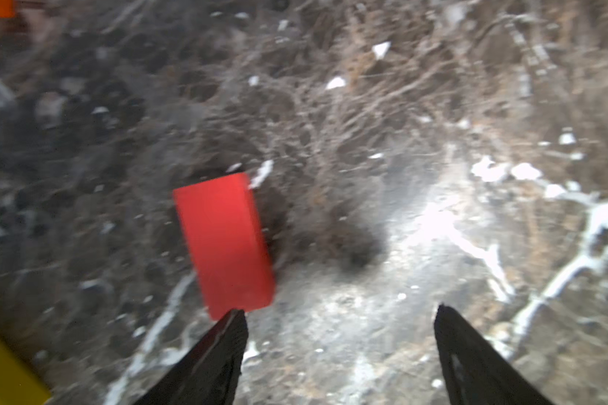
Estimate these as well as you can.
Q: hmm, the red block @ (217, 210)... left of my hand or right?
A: Left.
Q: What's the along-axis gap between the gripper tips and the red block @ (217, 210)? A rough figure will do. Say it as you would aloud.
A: Three centimetres.
